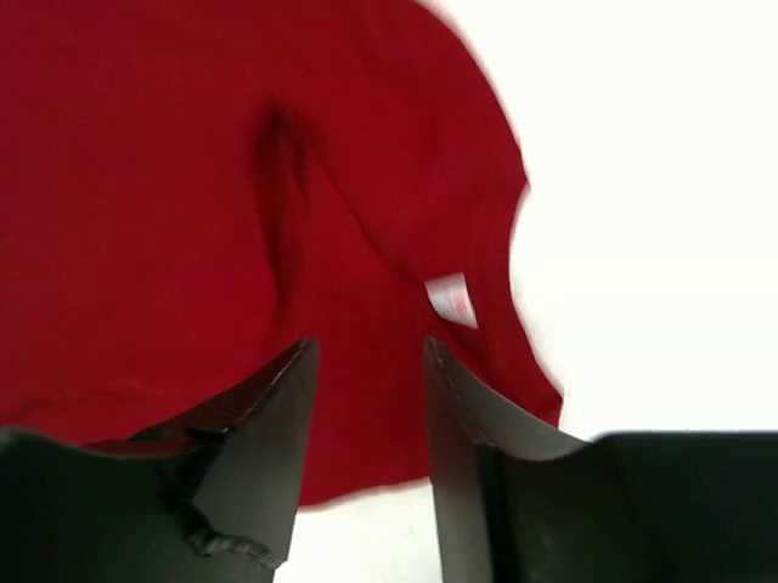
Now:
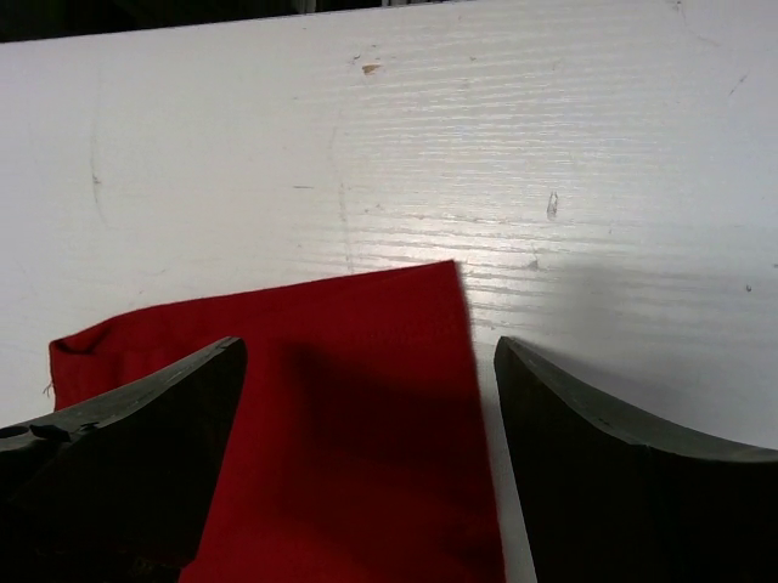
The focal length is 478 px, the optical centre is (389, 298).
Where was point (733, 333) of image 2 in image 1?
out of view
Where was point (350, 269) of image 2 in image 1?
out of view
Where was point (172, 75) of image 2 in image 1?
out of view
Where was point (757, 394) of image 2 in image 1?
out of view
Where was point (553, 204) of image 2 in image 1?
out of view
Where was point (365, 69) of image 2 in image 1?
out of view
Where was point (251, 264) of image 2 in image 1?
out of view
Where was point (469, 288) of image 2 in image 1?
out of view
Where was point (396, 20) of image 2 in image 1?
out of view
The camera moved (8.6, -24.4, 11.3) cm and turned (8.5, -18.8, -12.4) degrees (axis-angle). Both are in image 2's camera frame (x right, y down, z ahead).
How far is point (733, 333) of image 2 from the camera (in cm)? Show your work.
Same point in image 1: out of view, so can't triangulate
Depth ≈ 13.1 cm
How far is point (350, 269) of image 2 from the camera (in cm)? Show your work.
Same point in image 1: out of view, so can't triangulate
Depth ≈ 16.7 cm
